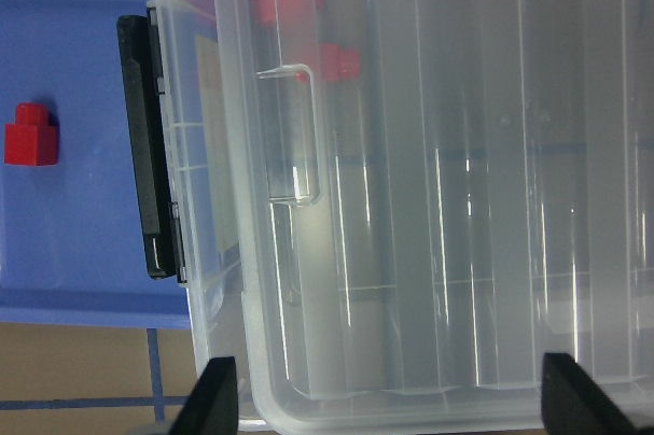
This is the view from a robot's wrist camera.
If you guide a person sharing the camera's view toward the blue tray at (72, 267) by clock directions, with 12 straight ahead, is it closer to 3 o'clock or 9 o'clock?
Answer:
9 o'clock
If something struck the red block at (29, 136) on its left as seen in the photo, would the red block at (29, 136) move toward the middle or the edge of the frame?
Answer:
The middle
